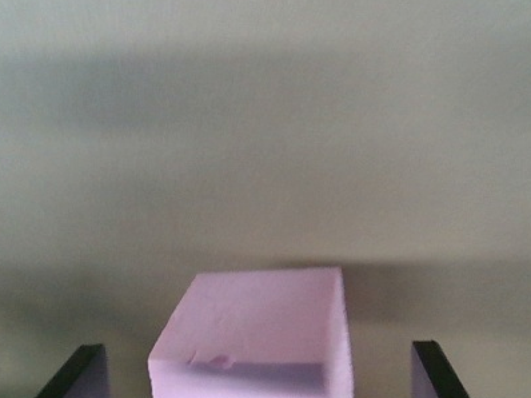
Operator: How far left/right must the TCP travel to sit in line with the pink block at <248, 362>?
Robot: Left: 3mm.
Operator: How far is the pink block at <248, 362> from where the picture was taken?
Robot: 155mm.
